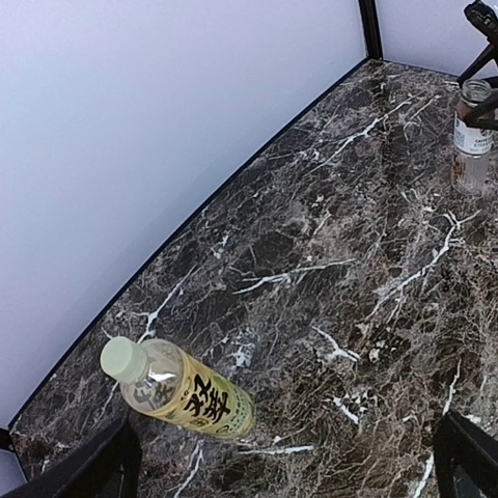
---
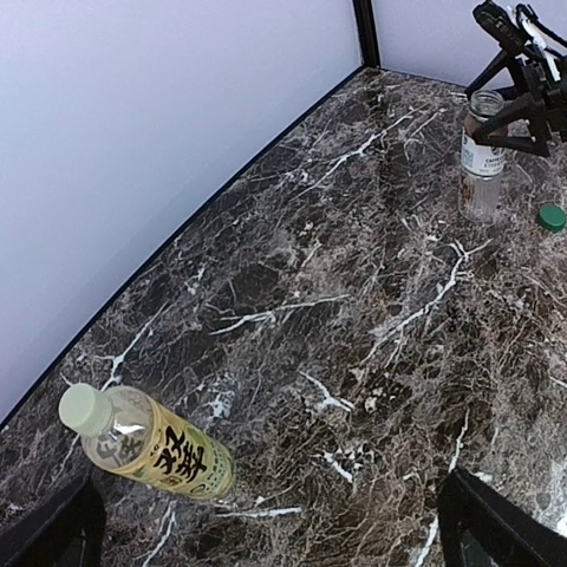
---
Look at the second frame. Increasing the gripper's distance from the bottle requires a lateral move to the right.
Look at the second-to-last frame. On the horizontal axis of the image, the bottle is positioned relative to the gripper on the left.
